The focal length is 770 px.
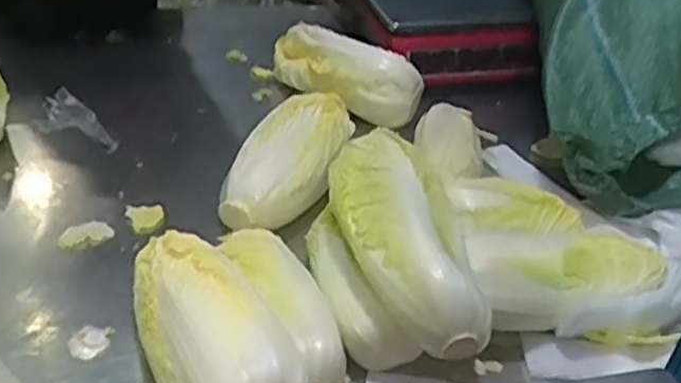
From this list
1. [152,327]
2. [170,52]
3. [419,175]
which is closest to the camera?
[152,327]

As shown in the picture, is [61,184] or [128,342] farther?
[61,184]

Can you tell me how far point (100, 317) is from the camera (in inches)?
28.91

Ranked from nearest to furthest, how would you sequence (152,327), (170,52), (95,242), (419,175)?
(152,327) < (419,175) < (95,242) < (170,52)

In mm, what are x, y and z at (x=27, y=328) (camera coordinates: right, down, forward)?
(-282, 123, 693)

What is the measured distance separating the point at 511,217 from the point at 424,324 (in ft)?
0.839

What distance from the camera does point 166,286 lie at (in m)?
0.667

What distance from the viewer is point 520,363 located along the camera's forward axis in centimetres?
75.0

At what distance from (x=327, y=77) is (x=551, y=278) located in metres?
0.435

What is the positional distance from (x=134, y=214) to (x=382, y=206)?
12.30 inches

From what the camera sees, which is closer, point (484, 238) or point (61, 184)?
point (484, 238)

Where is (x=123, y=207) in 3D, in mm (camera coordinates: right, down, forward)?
(-243, 18, 863)

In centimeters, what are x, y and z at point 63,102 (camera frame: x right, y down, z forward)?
(-36.3, -11.6, 101.0)

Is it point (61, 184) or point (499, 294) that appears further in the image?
point (61, 184)

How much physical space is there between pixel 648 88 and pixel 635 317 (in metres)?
0.289

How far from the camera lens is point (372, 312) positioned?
68.8 centimetres

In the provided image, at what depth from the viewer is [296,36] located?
110.0cm

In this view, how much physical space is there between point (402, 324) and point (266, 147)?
290 mm

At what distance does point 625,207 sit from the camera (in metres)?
0.878

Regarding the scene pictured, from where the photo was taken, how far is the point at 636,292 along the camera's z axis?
2.421 ft

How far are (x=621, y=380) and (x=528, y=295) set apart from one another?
0.443 ft

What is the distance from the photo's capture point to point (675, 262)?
83.0 centimetres

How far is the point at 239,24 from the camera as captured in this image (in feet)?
4.115
